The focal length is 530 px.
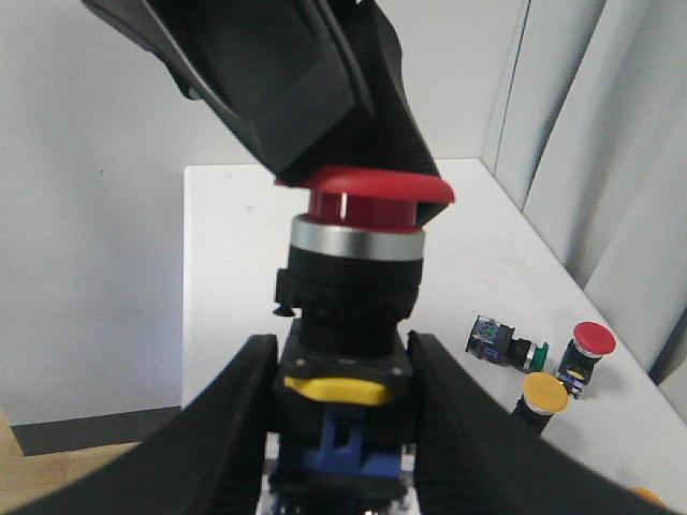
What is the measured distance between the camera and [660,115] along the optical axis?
55.2 centimetres

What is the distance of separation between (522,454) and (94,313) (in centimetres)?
95.2

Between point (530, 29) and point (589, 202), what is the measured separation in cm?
24.3

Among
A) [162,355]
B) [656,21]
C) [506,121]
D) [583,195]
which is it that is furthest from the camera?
[162,355]

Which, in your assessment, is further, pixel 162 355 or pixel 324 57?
pixel 162 355

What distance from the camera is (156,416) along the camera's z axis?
1.150 meters

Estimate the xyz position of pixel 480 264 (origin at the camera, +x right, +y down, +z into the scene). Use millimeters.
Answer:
(184, 26, 693)

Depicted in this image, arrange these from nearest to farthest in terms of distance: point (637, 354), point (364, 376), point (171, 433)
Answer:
point (171, 433) → point (364, 376) → point (637, 354)

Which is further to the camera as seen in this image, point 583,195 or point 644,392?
point 583,195

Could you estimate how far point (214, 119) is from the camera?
74.7 cm

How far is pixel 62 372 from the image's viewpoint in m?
0.988

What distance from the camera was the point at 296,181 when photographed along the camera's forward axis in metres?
0.105

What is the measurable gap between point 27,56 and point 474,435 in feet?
2.389

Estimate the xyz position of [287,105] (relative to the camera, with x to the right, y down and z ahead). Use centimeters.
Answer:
(-1.0, -2.8, 10.5)

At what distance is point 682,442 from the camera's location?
0.523 metres

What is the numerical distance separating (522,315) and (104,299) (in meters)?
0.667

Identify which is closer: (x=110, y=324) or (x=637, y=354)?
(x=637, y=354)

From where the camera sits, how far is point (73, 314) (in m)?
0.900

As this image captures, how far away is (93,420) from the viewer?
1.107m

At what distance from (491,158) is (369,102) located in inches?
31.69

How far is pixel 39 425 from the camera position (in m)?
1.077

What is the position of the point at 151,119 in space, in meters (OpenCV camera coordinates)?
(-0.256, -0.170, 0.723)

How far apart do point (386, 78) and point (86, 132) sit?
68.8 centimetres
